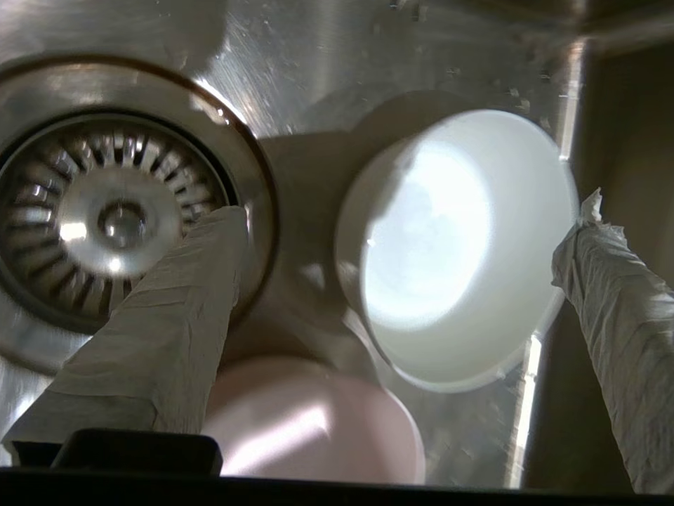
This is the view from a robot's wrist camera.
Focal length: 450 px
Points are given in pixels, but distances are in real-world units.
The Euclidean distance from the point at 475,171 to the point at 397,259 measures 0.06 m.
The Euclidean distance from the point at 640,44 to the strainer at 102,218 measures 0.27 m.
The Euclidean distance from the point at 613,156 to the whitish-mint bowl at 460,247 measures 0.10 m.
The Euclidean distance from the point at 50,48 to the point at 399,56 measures 0.14 m.
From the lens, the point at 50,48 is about 0.16 m away.
